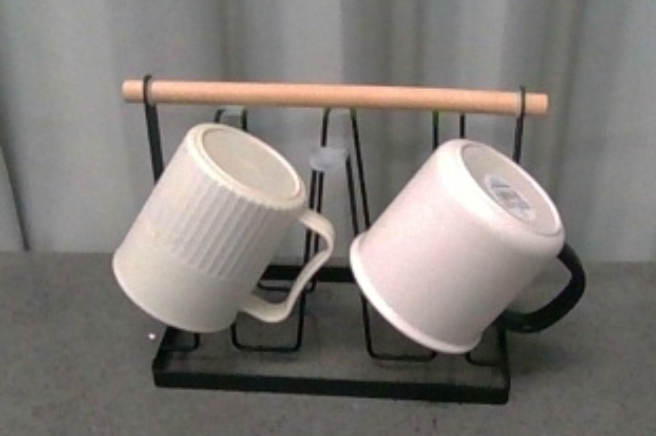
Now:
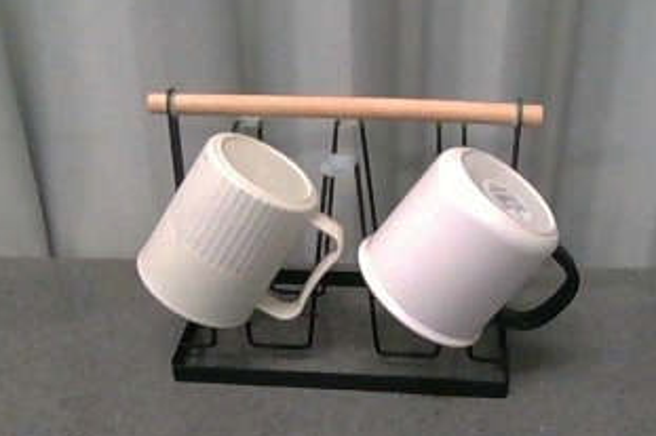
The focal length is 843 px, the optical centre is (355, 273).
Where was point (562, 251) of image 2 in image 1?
[567, 251]
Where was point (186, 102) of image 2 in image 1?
[165, 89]
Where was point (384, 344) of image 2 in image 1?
[378, 346]
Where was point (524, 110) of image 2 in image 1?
[527, 100]
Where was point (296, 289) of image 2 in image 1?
[284, 287]
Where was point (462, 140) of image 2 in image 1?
[461, 129]
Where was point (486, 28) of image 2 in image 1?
[484, 9]
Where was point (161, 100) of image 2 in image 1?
[137, 87]
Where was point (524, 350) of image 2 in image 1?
[524, 352]
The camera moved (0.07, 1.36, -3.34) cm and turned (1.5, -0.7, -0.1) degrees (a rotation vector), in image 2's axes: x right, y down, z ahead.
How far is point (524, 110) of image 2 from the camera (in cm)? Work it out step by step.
Match in image 1: (527, 100)
Lens distortion: small
With the camera's turn undone = (527, 100) rotated by (-1.5, 0.7, 0.1) degrees = (537, 123)
Shift in x = 537 − 524 = 13 px
Pixels from centre = 537 − 355 = 182 px
Depth = (focal length × move right − pixels from centre × move ahead) / shift = (843 × 0.07 − 182 × (-3.34)) / 13 = (59.01 − (-607.88)) / 13 = 666.89 / 13 = 51.3 cm
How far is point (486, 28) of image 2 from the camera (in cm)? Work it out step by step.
Match in image 1: (484, 9)
Lens distortion: small
With the camera's turn undone = (484, 9) rotated by (-1.5, 0.7, 0.1) degrees = (494, 33)
Shift in x = 494 − 486 = 8 px, too small to triangulate
Depth by eye ≈ 62.4 cm
